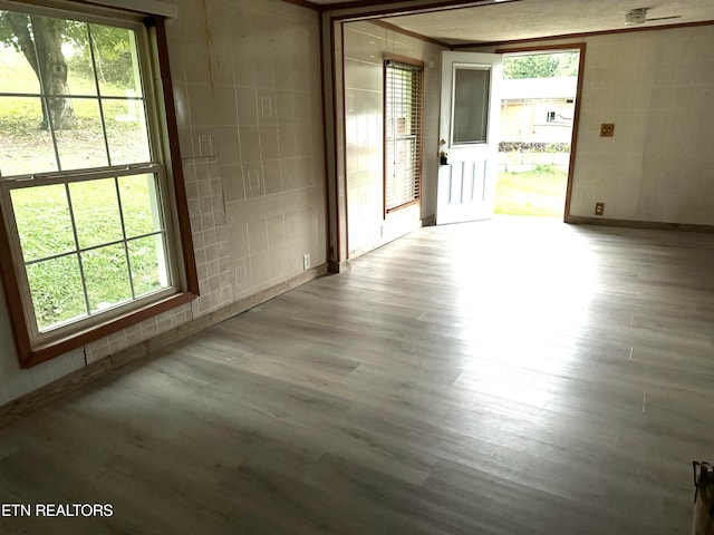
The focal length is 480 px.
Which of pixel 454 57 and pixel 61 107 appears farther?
pixel 454 57

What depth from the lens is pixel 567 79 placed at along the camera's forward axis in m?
9.70

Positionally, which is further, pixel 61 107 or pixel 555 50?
pixel 555 50

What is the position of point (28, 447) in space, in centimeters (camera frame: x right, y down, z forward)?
(-143, 78, 211)

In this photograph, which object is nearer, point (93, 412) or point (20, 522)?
point (20, 522)

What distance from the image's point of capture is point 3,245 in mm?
2172

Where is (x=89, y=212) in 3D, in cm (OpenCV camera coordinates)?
(-143, -30, 259)

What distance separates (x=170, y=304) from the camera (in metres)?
3.04

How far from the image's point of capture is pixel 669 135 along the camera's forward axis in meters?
5.72

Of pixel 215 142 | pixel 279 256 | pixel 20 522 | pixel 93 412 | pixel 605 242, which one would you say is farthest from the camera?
pixel 605 242

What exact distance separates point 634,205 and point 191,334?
553cm

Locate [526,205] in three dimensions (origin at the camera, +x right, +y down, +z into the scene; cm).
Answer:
(295, -108, 845)

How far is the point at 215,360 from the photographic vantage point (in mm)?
2883

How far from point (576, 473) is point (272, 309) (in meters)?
2.38

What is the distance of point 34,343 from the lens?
2385 mm

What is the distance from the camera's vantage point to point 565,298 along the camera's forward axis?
12.4 feet

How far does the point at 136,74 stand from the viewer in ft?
9.09

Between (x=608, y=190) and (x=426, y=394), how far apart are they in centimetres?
492

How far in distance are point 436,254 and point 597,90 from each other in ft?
10.1

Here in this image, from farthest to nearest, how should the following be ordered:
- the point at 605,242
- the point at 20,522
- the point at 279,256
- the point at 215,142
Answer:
1. the point at 605,242
2. the point at 279,256
3. the point at 215,142
4. the point at 20,522

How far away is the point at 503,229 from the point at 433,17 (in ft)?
8.93

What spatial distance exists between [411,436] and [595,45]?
5694 mm

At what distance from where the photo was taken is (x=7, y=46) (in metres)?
2.17
